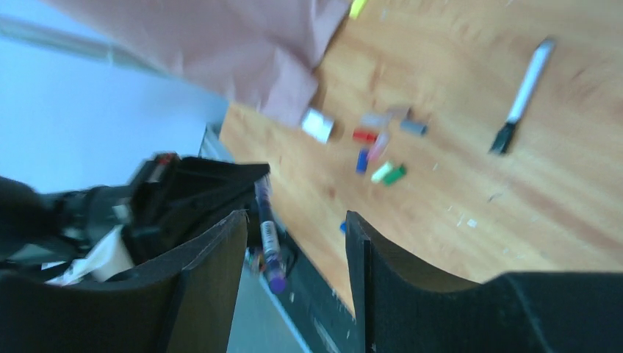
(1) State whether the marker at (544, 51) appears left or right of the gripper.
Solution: right
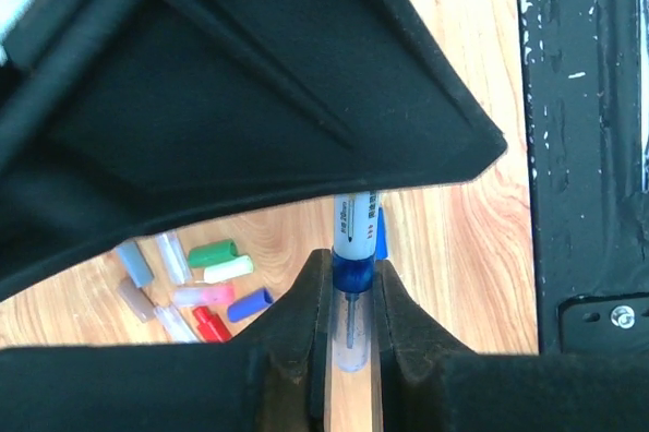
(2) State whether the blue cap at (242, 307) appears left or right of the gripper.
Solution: left
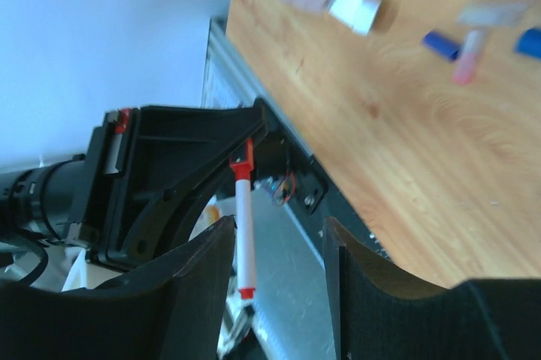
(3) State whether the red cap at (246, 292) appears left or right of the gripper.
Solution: left
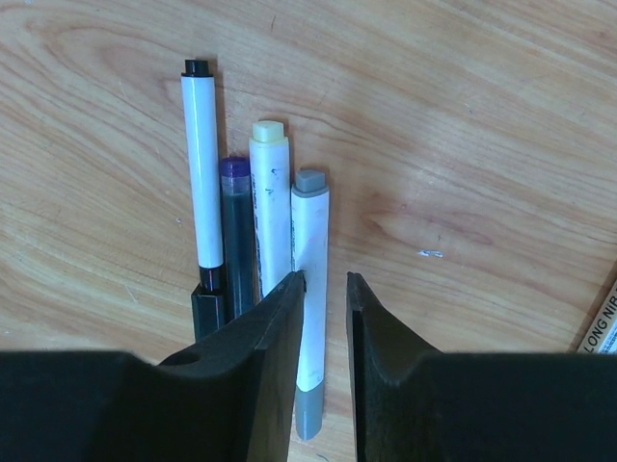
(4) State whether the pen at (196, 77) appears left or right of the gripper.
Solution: left
